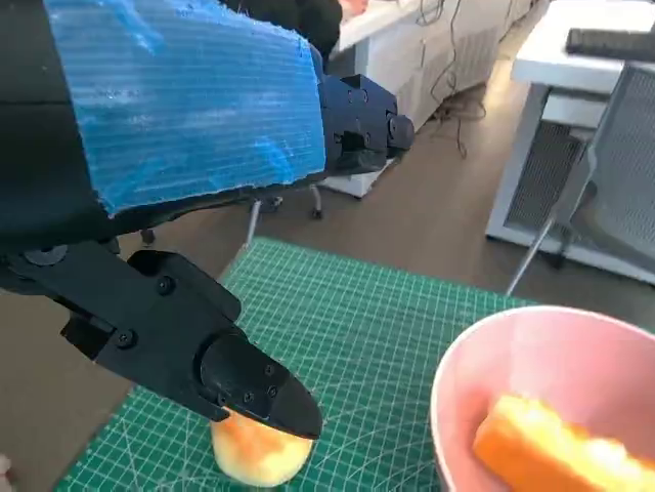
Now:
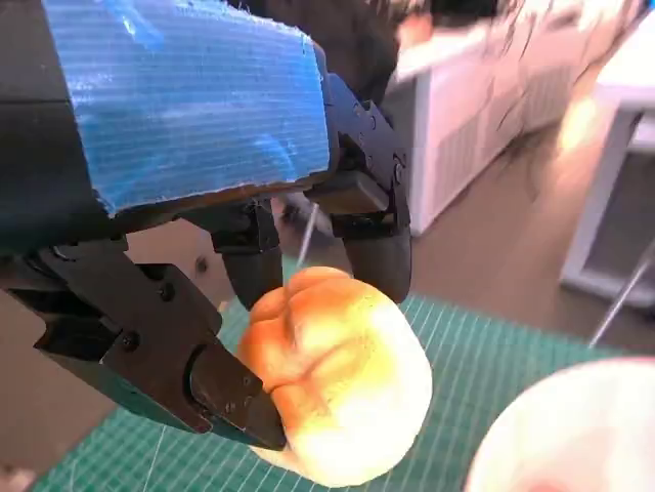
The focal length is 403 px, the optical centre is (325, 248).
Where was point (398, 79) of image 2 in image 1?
[340, 47]
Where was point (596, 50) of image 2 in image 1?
[516, 12]
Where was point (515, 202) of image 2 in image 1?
[446, 162]
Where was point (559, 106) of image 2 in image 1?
[485, 67]
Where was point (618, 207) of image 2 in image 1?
[533, 168]
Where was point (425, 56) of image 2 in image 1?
[364, 25]
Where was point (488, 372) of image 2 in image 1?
[431, 318]
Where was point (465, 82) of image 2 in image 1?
[400, 48]
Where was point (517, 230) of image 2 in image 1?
[449, 189]
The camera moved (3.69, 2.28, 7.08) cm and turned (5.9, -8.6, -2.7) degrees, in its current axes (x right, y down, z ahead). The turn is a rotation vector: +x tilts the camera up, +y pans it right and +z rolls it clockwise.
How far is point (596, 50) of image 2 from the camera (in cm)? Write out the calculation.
In image 1: (516, 12)
Lens distortion: small
Without the rotation = (516, 12) rotated by (-5.9, 8.6, 2.7) degrees = (594, 58)
Disparity in y = 58 - 50 = 8 px, too small to triangulate
Estimated depth: about 297.0 cm
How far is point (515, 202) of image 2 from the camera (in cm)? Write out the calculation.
In image 1: (446, 162)
Lens distortion: small
Without the rotation = (446, 162) rotated by (-5.9, 8.6, 2.7) degrees = (516, 208)
Disparity in y = 208 - 202 = 6 px, too small to triangulate
Estimated depth: about 192.0 cm
